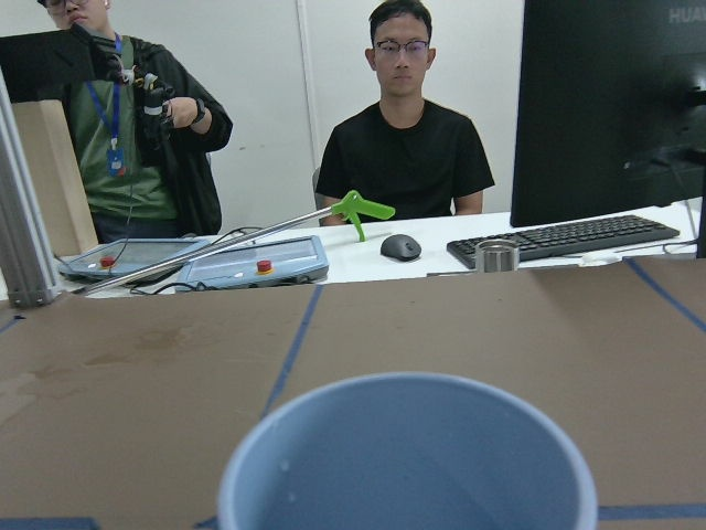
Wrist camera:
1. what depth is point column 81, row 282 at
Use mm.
1129 millimeters.
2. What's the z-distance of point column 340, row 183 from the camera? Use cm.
157.6 centimeters.
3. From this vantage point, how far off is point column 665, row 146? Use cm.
74.3 centimeters.
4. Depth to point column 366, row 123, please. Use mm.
1553 millimeters.
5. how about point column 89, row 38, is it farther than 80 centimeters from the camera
Yep.
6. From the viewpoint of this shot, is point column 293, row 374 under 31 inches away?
Yep.
